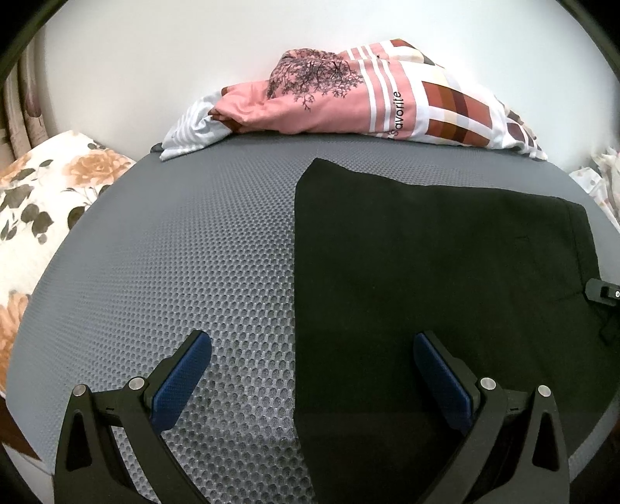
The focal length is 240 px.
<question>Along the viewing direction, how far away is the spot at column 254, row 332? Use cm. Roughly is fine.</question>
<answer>14 cm.</answer>
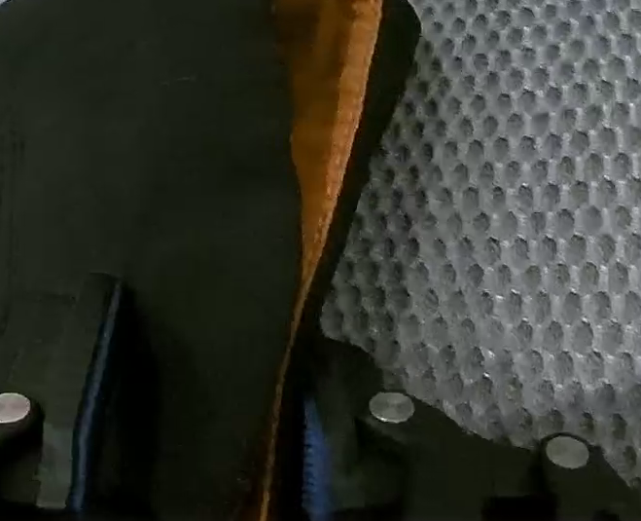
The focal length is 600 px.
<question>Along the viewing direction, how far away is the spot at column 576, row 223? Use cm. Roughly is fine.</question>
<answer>11 cm.</answer>
